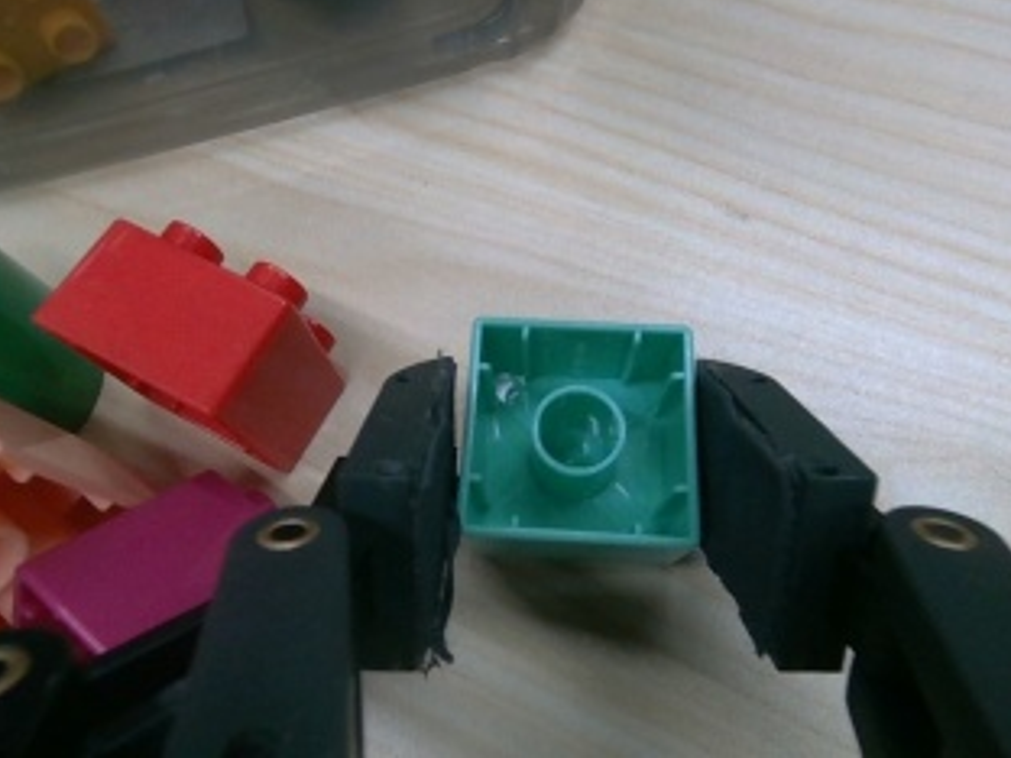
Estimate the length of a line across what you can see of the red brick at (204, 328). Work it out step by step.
Actual size: about 4.2 cm
Endpoints: (85, 257), (332, 405)
Apparent size = sqrt((332 - 85)^2 + (405 - 257)^2) = 288 px
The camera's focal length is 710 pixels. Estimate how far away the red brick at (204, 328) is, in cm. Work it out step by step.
Distance from the camera = focal length * actual size / apparent size = 710 * 4.2 / 288 = 10.4 cm
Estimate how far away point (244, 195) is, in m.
0.142
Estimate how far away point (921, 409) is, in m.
0.121
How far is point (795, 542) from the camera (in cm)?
7.0
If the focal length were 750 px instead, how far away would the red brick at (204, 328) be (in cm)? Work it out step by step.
Distance from the camera = focal length * actual size / apparent size = 750 * 4.2 / 288 = 10.9 cm
